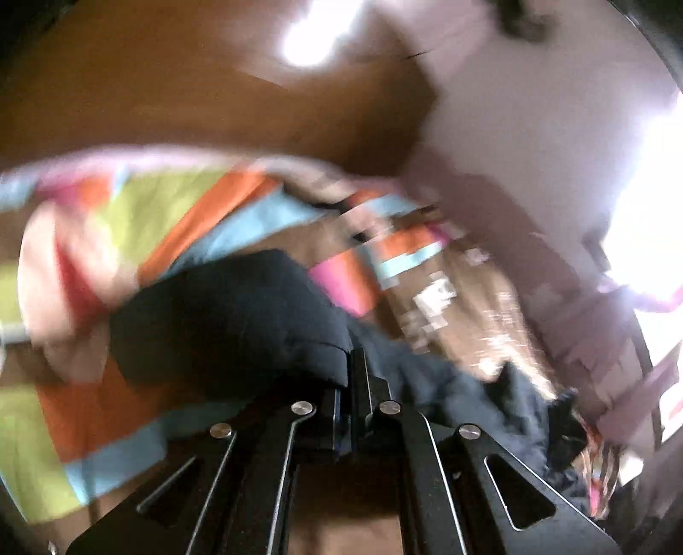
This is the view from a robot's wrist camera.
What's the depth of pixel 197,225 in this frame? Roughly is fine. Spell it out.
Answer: twenty-six centimetres
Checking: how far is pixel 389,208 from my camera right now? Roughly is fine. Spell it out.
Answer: sixty-three centimetres
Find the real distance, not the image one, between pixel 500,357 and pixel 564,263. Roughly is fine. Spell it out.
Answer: seventy-nine centimetres
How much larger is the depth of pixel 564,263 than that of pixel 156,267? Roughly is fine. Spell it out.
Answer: sixty-three centimetres
